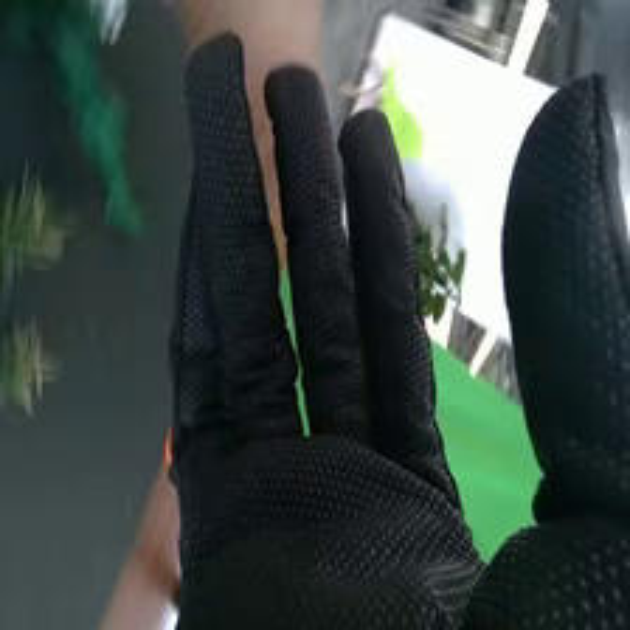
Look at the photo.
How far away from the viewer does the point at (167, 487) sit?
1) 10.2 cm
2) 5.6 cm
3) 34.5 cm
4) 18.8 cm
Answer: 3
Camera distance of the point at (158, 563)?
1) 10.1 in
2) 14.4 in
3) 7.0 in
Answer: 2
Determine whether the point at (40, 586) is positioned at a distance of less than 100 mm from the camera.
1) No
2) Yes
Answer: 1
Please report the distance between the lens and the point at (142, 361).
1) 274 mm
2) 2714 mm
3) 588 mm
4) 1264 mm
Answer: 1
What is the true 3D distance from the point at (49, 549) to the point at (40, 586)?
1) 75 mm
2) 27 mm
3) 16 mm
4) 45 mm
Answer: 3
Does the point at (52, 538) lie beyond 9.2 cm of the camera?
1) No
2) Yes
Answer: 2
